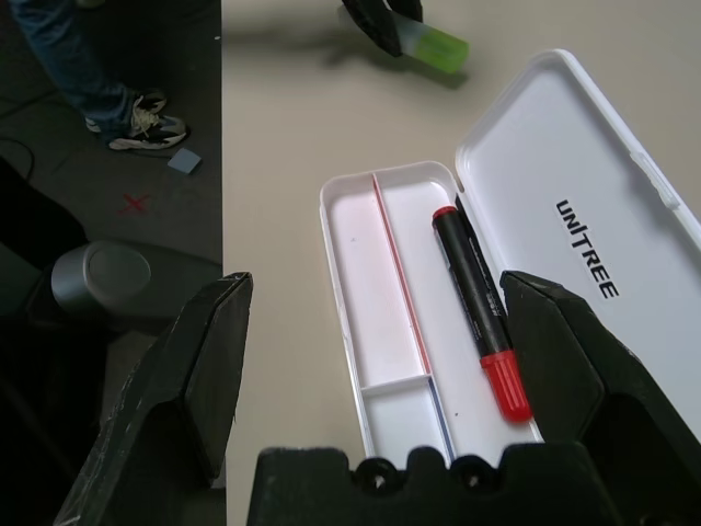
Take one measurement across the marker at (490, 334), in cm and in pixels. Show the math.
Real size ≈ 12.2 cm
Edges: (447, 206), (521, 422)
Apparent size = √((521 − 447)² + (422 − 206)²) = 228 px
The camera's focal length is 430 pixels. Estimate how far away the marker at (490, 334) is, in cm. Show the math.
Depth = focal length × real size / apparent size = 430 × 12.2 / 228 = 23.0 cm
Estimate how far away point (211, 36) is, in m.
1.574
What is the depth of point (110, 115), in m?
1.182
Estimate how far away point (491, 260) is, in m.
0.240
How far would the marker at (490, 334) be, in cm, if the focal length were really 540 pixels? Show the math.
Depth = focal length × real size / apparent size = 540 × 12.2 / 228 = 28.9 cm
